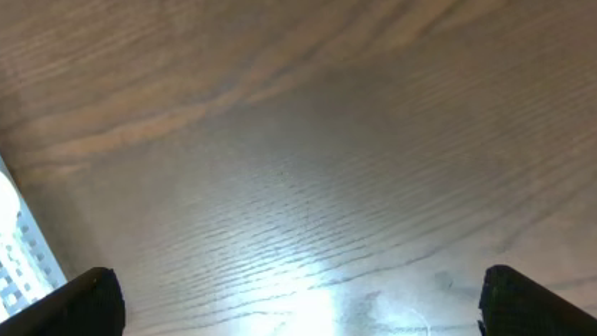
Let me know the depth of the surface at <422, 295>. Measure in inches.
15.2in
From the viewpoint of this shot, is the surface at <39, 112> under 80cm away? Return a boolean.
true
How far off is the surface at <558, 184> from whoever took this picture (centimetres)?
35.5cm
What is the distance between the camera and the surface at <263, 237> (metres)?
0.388m
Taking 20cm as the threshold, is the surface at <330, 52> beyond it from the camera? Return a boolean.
true
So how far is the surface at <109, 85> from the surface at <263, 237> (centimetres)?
17.6cm
